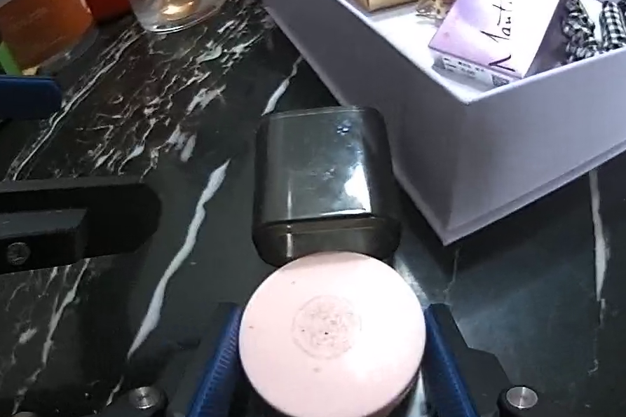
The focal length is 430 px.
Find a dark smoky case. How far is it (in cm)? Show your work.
Location: (321, 182)
Opposite edges: (254, 188), (397, 183)
Size in pixels = √((397 - 254)² + (188 - 183)²) = 143 px
Physical size ≈ 4.2 cm
Distance from the camera = focal length × physical size / size in pixels = 430 × 4.2 / 143 = 12.6 cm
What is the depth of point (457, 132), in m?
0.110
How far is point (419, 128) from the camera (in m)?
0.130
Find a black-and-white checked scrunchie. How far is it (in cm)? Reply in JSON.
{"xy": [609, 21], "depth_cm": 18.6}
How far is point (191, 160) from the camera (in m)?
0.188
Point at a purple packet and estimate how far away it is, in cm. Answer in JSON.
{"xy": [503, 15], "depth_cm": 18.2}
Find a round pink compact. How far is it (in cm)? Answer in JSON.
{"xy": [332, 368], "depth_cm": 10.1}
